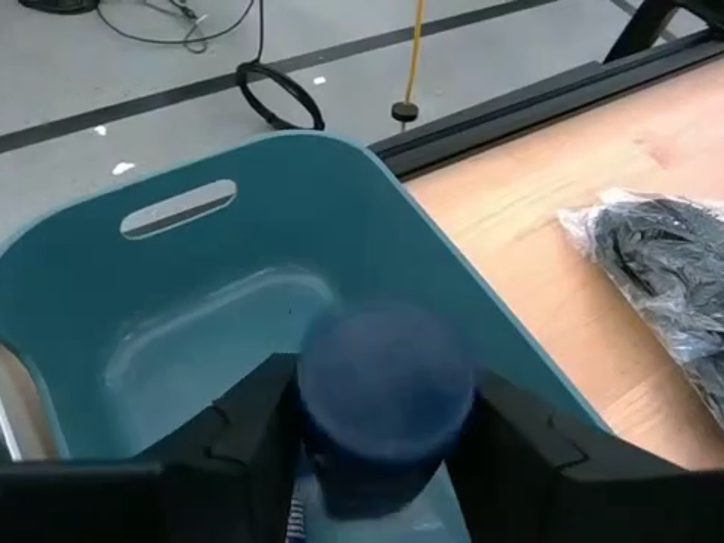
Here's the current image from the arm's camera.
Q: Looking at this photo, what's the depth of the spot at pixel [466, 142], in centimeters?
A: 30.2
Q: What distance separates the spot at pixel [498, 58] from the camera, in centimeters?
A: 181.5
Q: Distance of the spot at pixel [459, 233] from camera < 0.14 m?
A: no
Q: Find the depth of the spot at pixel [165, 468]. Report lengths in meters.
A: 0.035
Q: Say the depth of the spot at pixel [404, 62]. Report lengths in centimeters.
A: 171.4
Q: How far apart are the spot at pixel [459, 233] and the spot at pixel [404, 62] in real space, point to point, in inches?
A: 63.0
